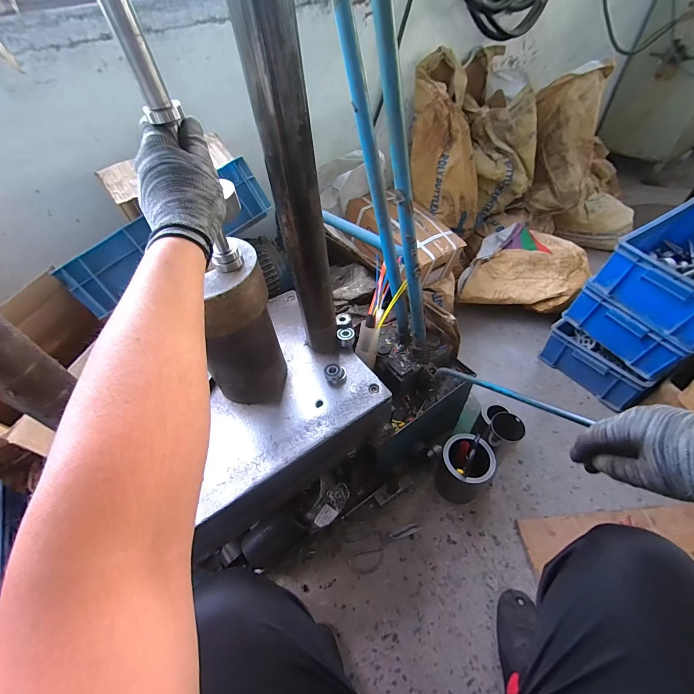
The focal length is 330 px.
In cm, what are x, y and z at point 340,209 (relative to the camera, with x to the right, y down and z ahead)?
(-2.5, -49.3, 117.9)

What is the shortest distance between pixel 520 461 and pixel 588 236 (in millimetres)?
1148

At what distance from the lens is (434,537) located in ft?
2.742

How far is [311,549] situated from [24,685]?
784mm

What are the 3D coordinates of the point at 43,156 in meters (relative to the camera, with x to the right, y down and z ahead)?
(-0.674, -0.423, 0.730)

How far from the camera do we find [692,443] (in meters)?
0.279

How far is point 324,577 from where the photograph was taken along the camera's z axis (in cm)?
79.5

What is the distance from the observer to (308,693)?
36.8 cm

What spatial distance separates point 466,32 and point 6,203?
4.701ft

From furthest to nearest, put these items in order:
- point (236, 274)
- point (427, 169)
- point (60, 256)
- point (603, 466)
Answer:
point (427, 169), point (60, 256), point (236, 274), point (603, 466)

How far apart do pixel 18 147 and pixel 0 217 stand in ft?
0.521

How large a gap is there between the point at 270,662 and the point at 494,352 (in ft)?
3.585

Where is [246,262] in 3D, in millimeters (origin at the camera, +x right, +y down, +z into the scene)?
(-139, -117, 457)

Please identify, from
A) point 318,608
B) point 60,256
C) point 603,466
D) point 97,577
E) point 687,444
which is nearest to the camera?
point 97,577

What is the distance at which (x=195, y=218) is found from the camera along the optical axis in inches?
12.23

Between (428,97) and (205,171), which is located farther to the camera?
(428,97)

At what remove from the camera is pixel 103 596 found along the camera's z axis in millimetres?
158

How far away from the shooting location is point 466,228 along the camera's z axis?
1.278 m

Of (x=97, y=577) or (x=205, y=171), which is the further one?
(x=205, y=171)

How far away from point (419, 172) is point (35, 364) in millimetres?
1223

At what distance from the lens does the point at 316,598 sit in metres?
0.769

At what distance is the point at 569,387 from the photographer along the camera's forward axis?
108.6 cm

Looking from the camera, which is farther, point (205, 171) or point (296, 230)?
point (296, 230)
